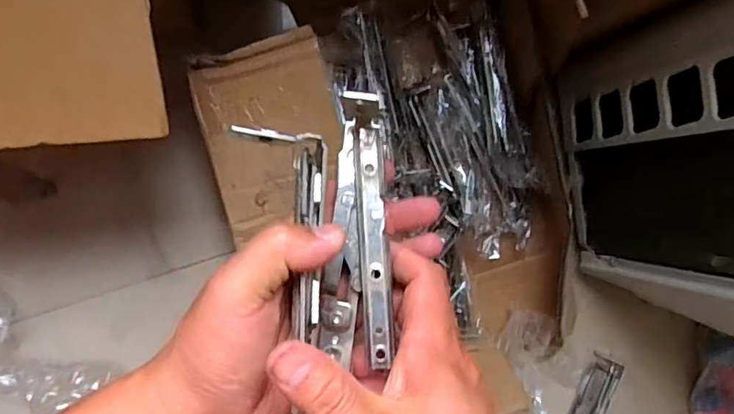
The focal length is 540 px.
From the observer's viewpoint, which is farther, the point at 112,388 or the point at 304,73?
the point at 304,73

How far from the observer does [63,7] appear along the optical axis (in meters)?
0.37

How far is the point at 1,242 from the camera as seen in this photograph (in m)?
0.61

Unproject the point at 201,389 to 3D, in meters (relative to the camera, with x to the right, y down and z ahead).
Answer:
(-0.079, 0.087, 0.257)

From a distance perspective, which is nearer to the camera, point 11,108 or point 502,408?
point 11,108

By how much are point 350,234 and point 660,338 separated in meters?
0.59

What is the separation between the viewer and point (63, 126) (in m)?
0.40

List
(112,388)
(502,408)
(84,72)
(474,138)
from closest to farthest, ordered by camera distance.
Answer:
(112,388) → (84,72) → (502,408) → (474,138)

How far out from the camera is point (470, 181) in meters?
0.65

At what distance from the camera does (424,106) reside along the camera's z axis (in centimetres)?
65.4

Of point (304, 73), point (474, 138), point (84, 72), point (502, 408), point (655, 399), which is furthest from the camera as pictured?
point (655, 399)

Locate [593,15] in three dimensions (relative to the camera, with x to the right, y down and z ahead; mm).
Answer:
(221, -187, 528)

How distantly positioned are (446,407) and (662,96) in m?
0.40

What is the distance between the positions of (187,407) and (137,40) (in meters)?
0.25

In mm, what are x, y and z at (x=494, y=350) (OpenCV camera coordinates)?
(153, 171, 643)

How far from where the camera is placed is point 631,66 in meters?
0.54

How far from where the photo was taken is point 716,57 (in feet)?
1.44

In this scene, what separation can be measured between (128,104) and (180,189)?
24.6 cm

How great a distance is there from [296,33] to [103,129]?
0.20 m

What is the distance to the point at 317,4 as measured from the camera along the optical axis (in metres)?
0.60

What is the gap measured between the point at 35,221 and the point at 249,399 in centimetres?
46.6

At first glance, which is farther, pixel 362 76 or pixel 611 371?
pixel 611 371

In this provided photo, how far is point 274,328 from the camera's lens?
0.27 meters
